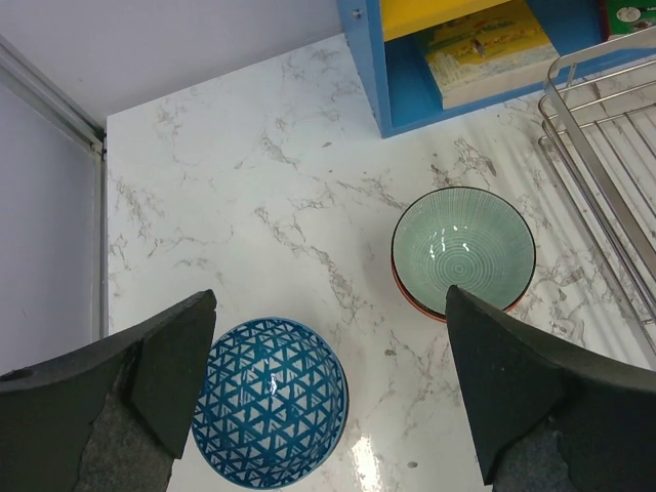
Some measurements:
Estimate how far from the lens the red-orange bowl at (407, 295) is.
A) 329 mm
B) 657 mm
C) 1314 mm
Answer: A) 329 mm
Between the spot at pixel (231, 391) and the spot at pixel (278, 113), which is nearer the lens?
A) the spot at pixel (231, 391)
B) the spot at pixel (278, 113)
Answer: A) the spot at pixel (231, 391)
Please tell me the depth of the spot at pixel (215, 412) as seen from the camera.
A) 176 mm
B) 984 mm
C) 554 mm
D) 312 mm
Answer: D) 312 mm
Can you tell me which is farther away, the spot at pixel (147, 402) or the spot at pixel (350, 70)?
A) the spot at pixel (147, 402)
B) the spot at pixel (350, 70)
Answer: B) the spot at pixel (350, 70)
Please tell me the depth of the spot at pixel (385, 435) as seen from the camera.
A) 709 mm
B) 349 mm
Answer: B) 349 mm
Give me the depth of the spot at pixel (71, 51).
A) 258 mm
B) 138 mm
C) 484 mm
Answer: C) 484 mm
